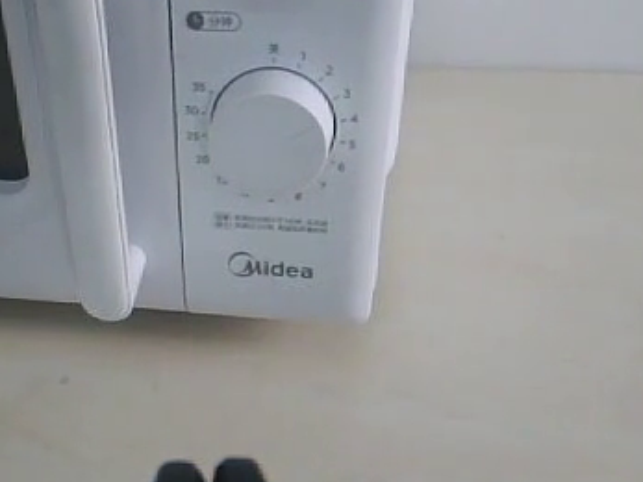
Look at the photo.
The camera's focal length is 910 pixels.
### Which lies at the greater depth: the spot at pixel x=432, y=134 or the spot at pixel x=638, y=442?
The spot at pixel x=432, y=134.

### ok so the spot at pixel x=638, y=190 and the spot at pixel x=501, y=336, which one is further away from the camera in this shot
The spot at pixel x=638, y=190.

### Could you estimate how far the spot at pixel x=377, y=297 is from the camera? A rough figure will do.
449 millimetres.

### Estimate depth: the spot at pixel x=65, y=164. A rough figure will do.
325 millimetres.

### How far is the spot at pixel x=154, y=473 from me, looking through this camera? A rough figure will do.
345 millimetres.

